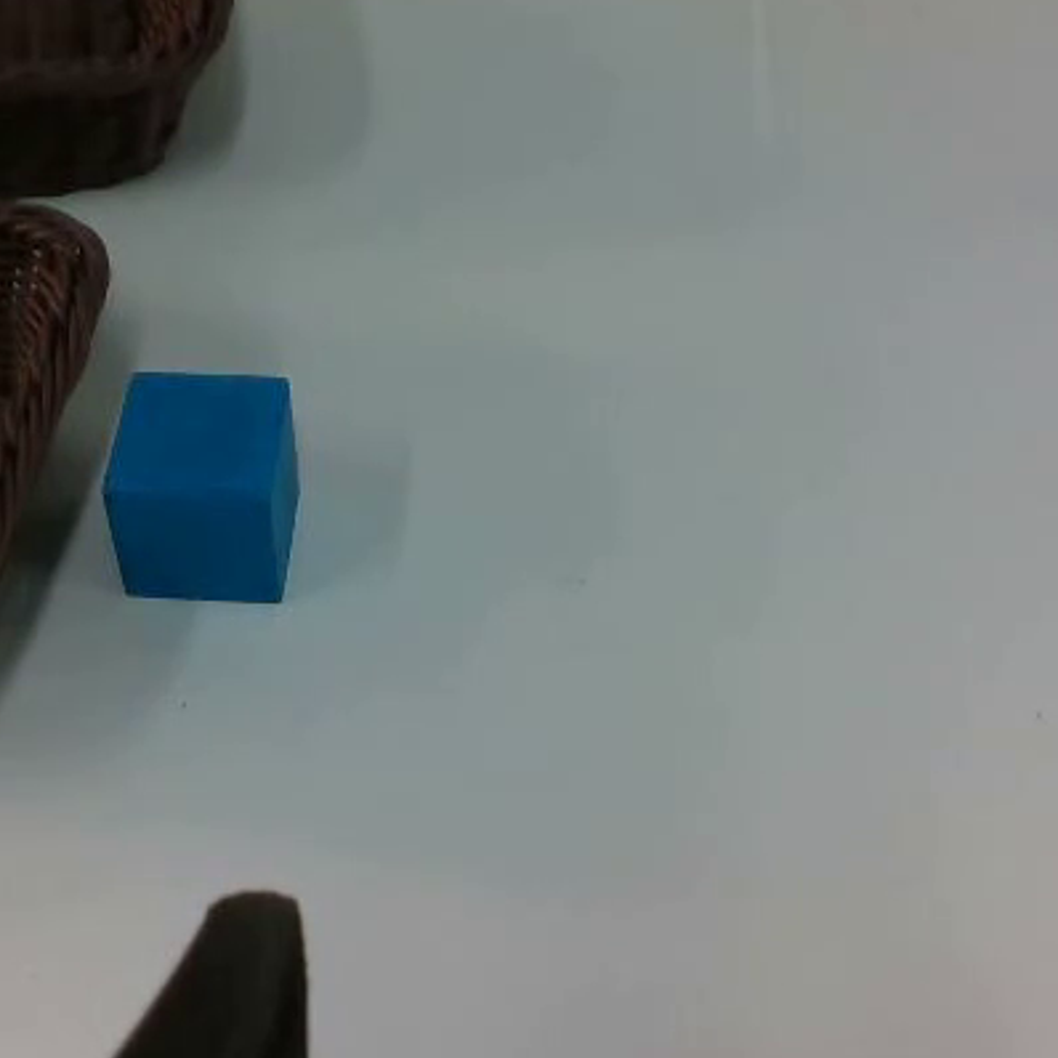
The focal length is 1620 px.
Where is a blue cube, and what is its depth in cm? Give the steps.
Location: (203, 482)
Opposite edges: (196, 597), (205, 376)
Span in the image = √((205 - 196)² + (597 - 376)²) = 221 px
True span ≈ 6.7 cm
Distance from the camera = focal length × true span / span in the image = 1620 × 6.7 / 221 = 49.1 cm
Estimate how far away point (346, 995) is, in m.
0.41
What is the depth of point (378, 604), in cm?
49.3
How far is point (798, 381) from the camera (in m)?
0.55
